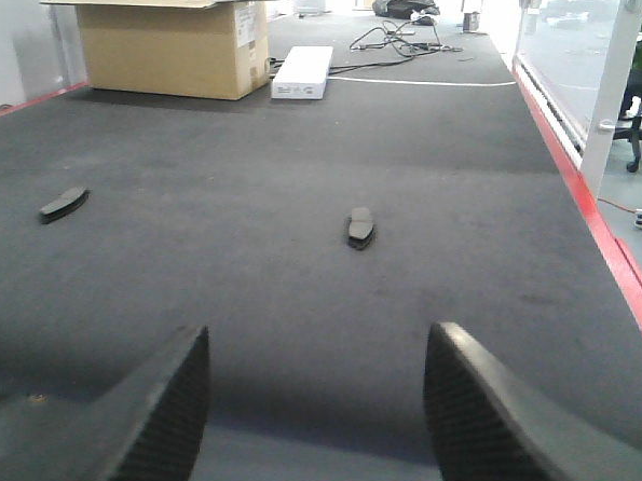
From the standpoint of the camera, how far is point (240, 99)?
144.6cm

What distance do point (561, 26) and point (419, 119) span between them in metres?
0.483

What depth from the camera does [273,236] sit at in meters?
0.754

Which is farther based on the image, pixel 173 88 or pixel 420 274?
pixel 173 88

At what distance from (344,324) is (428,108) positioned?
99.8cm

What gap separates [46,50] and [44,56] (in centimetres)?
2.2

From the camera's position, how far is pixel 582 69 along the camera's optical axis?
1130mm

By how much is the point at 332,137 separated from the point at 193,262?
56.3 centimetres

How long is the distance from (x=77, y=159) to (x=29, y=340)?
21.92 inches

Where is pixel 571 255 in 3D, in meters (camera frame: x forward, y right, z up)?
(0.709, 0.329, -0.019)

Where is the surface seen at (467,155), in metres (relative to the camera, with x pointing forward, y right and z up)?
(1.057, 0.290, 0.168)

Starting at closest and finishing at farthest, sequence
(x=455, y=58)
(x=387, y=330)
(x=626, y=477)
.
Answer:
(x=626, y=477) → (x=387, y=330) → (x=455, y=58)

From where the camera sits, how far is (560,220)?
0.800 meters

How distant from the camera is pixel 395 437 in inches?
19.10

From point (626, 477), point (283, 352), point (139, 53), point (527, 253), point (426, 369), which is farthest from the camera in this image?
point (139, 53)

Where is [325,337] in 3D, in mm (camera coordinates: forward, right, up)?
(512, 4, -93)

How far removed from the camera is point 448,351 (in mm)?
104

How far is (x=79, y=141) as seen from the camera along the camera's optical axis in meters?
1.121

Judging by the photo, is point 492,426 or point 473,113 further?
point 473,113

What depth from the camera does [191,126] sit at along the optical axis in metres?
1.226

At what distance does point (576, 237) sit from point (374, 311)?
0.342 m

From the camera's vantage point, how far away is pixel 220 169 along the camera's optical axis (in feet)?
3.236

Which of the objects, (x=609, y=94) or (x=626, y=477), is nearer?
(x=626, y=477)
